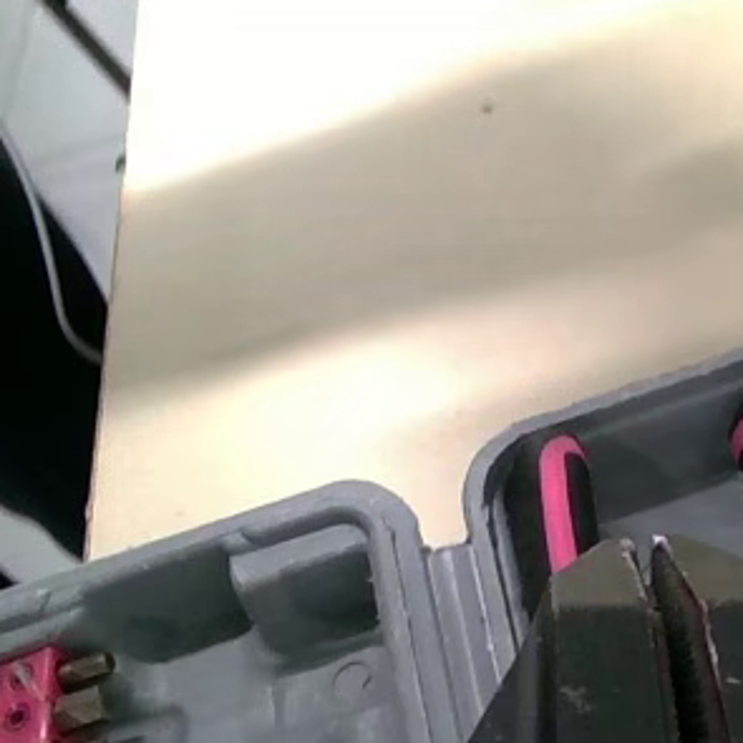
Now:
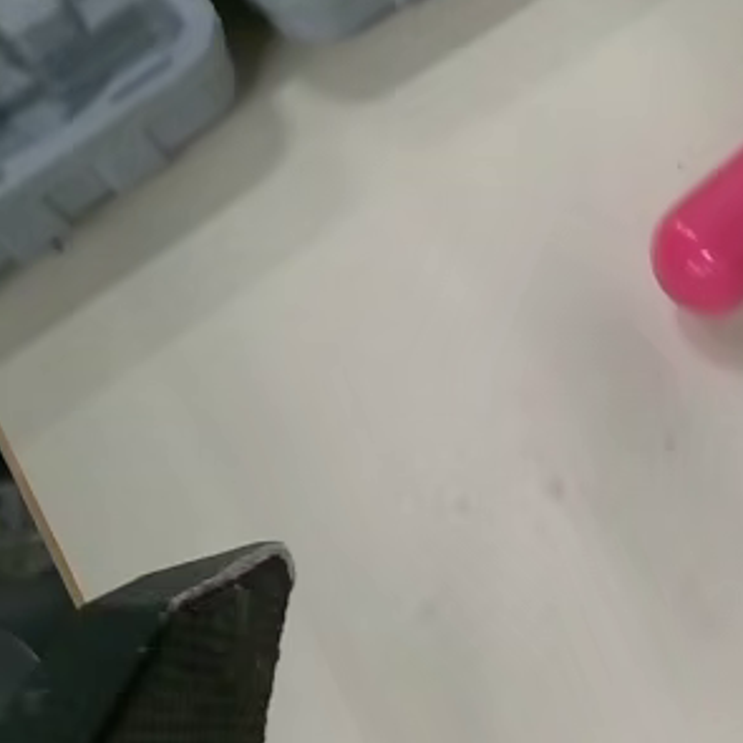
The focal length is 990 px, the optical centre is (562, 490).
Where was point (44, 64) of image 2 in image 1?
out of view
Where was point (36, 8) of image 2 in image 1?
out of view
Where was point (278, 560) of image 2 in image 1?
on the gripper
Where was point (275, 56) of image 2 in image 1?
out of view
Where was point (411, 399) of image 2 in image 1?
out of view
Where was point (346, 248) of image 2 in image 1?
out of view
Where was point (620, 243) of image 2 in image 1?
out of view
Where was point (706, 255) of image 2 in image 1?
out of view
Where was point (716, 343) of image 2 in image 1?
out of view
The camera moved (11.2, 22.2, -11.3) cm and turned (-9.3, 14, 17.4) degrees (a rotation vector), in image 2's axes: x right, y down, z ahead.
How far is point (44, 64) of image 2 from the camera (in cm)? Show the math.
Match in image 1: out of view, so can't triangulate
Estimated depth ≈ 21.9 cm
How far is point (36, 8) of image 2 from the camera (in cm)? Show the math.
Match in image 1: out of view, so can't triangulate
Estimated depth ≈ 22.0 cm
